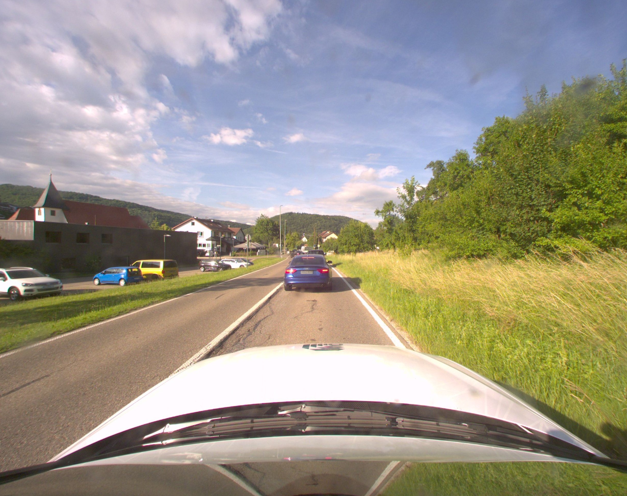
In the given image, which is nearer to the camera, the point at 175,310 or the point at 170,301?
the point at 175,310

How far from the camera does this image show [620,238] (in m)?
5.80

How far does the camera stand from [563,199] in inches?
241

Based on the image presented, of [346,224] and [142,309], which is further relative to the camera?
[346,224]

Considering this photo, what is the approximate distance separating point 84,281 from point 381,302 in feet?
90.8

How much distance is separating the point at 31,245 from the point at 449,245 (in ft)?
116

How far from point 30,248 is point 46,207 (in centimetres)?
6061

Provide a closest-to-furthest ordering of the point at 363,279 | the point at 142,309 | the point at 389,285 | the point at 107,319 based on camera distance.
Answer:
the point at 107,319
the point at 142,309
the point at 389,285
the point at 363,279

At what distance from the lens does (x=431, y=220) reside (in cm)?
3273

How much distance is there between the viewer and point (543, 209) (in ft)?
24.4

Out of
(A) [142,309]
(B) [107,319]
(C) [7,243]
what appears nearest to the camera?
(B) [107,319]

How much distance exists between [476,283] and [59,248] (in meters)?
36.4

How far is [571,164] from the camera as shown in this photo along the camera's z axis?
6434mm

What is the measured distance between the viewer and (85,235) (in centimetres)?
3298

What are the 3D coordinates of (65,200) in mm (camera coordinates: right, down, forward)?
(-67918, -12683, 70061)

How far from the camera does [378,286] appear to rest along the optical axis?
29.9 ft

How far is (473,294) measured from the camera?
17.0 feet

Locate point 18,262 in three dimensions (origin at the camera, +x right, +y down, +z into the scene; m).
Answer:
(-25.08, 1.21, 21.81)

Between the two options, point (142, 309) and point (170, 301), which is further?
point (170, 301)

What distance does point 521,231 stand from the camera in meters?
7.94

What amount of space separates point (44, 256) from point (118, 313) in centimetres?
2567

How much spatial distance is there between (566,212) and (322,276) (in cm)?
684

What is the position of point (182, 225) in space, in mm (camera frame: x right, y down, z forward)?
(-35611, -6001, 68981)
